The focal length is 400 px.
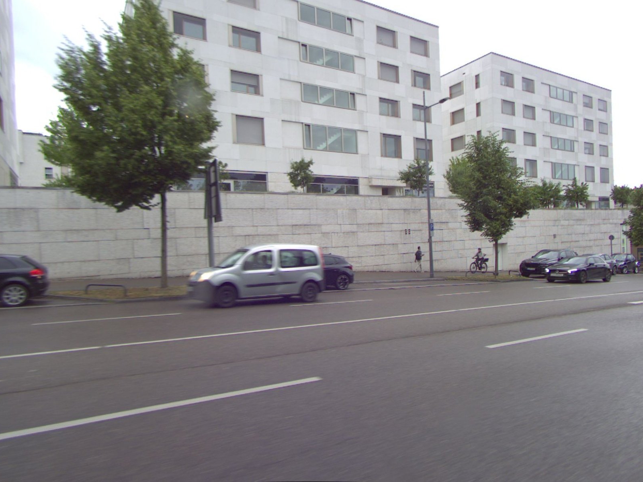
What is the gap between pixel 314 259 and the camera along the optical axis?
41.7 ft

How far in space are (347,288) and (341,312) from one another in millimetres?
6622

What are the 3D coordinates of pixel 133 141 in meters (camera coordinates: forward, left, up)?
(11.99, 5.77, 2.93)

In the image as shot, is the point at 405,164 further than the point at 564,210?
No

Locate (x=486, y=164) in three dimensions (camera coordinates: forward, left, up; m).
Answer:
(22.80, -9.40, 4.21)

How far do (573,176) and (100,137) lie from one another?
45.5 m

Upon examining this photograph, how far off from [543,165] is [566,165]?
606cm

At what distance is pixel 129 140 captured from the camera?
11723mm

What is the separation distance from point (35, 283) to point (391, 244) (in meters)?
21.2

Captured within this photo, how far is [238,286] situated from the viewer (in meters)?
11.1

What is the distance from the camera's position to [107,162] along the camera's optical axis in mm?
11471

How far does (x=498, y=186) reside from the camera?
22975 millimetres

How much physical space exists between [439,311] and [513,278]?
49.3 ft

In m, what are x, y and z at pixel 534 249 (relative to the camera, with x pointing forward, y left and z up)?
(37.03, -19.64, -0.74)

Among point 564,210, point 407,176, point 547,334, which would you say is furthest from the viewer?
point 564,210

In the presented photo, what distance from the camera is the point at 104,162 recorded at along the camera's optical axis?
37.4 feet

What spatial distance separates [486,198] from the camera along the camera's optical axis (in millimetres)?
22417

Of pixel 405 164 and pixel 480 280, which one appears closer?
pixel 480 280

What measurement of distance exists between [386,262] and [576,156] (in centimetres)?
3819

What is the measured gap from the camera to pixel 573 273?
2136cm

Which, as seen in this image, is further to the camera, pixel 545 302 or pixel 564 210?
pixel 564 210

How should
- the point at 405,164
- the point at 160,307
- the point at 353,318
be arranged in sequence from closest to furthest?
1. the point at 353,318
2. the point at 160,307
3. the point at 405,164

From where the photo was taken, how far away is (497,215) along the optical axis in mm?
21860
